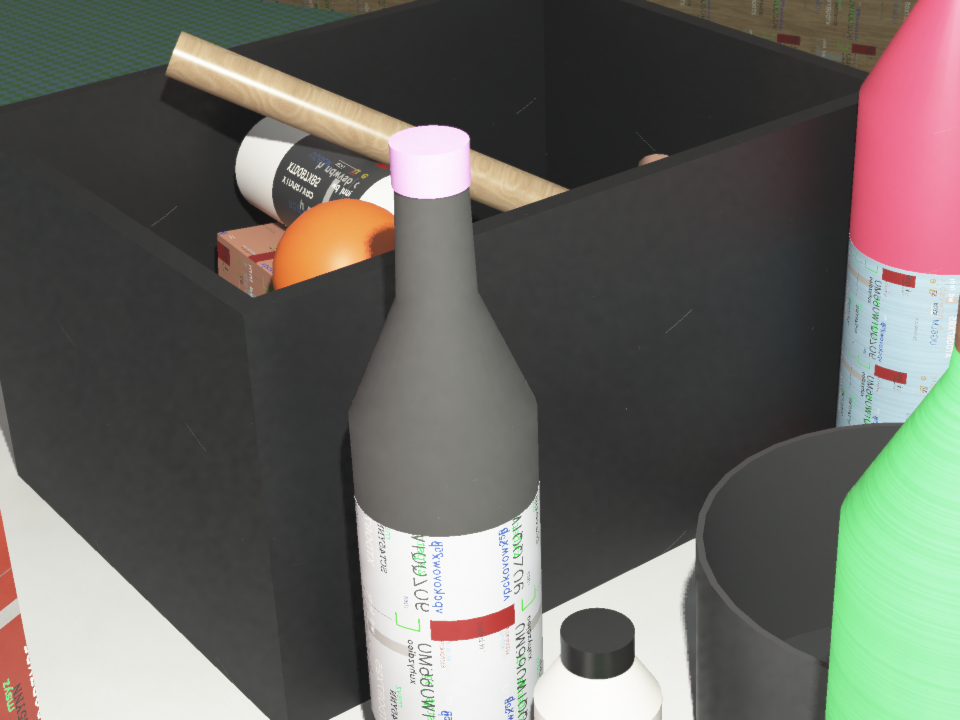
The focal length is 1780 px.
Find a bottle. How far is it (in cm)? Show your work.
Pixel: (445, 469)
Edges: (349, 426), (537, 421)
Span in pixels = √((537 - 349)² + (426 - 421)²) = 188 px
Real span ≈ 7.4 cm
Depth = focal length · real span / span in pixels = 1780 · 7.4 / 188 = 70.1 cm
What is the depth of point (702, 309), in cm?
89.0
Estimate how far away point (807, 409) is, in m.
0.974
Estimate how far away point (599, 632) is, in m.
0.711
